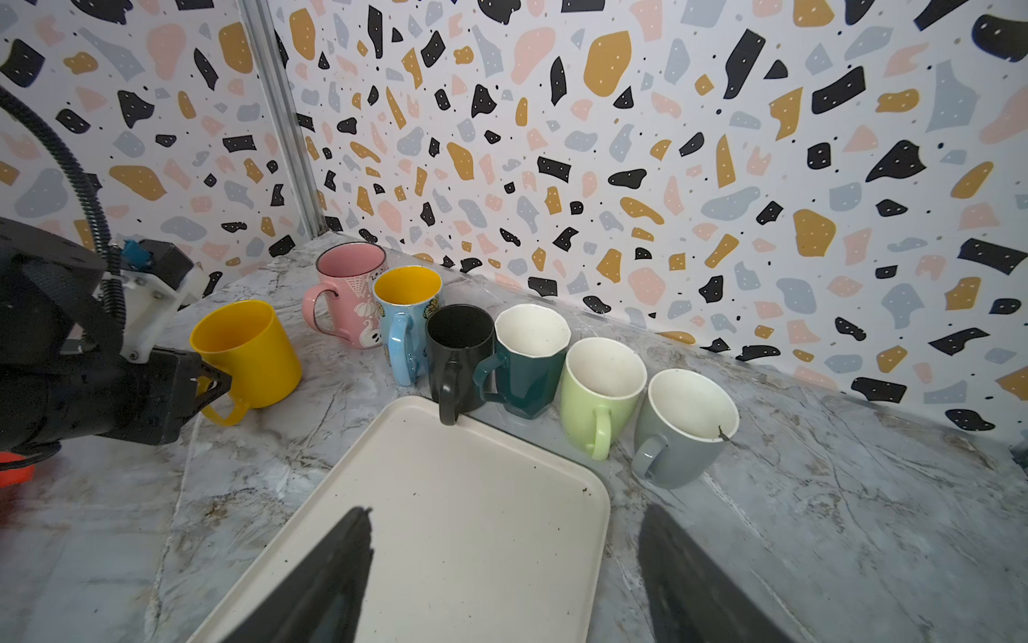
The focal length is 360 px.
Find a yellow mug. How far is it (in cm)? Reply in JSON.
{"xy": [265, 363], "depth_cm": 40.2}
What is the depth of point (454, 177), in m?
0.623
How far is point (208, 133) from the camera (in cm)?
59.7
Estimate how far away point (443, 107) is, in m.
0.567
